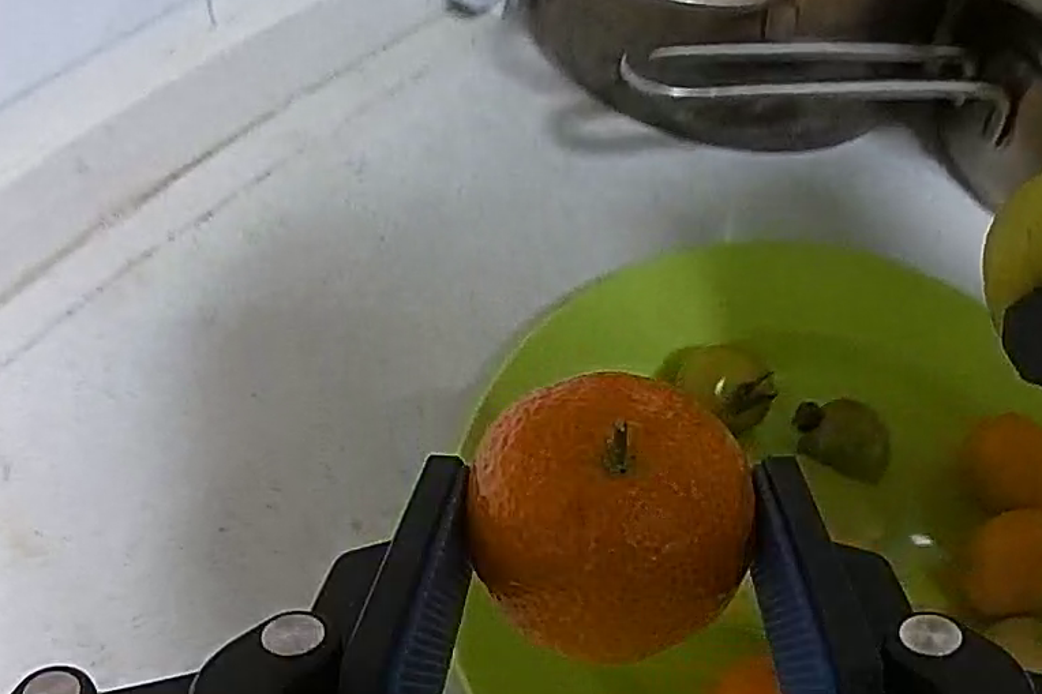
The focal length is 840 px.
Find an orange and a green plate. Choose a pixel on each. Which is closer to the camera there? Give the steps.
Orange: at (607, 492), depth ≈ 9.7 cm
Green plate: at (880, 332), depth ≈ 27.9 cm
Comparison: 9.7 < 27.9
Closer: orange
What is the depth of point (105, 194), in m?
0.283
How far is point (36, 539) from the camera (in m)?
0.201
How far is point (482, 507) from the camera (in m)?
0.103
